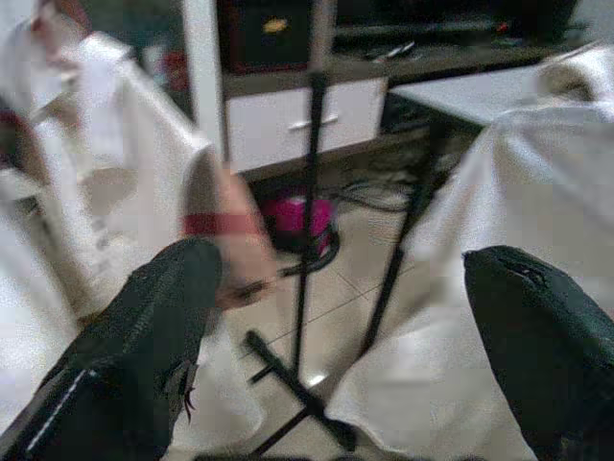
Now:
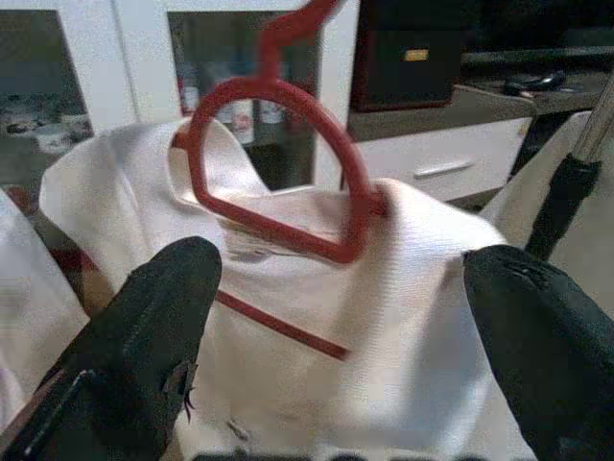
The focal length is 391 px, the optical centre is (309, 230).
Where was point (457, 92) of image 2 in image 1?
[321, 58]
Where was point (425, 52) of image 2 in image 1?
[283, 22]
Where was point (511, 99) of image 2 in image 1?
[368, 63]
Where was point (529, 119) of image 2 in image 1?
[386, 80]
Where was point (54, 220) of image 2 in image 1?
out of view
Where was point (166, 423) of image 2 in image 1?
on the gripper
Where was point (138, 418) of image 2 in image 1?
on the gripper
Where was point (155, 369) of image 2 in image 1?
on the gripper
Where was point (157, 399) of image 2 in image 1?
on the gripper
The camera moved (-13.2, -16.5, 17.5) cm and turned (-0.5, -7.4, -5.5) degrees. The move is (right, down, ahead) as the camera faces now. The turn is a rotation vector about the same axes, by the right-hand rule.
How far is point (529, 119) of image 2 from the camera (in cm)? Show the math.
In image 1: (386, 80)
Lens distortion: small
Corrected for the turn = (386, 80) rotated by (0.5, 7.4, 5.5) degrees = (455, 81)
Disparity in x = 455 - 529 = -74 px
Pixels from centre = 455 - 309 = 146 px
Depth = (focal length * move right - pixels from centre * move ahead) / disparity = (391 * (-13.2) - 146 * 17.5) / (-74) = (-5161.2 - 2555) / (-74) = -7716.2 / (-74) = 104.3 cm
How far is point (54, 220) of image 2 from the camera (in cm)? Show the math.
In image 1: out of view, so can't triangulate
Estimated depth: about 21.1 cm
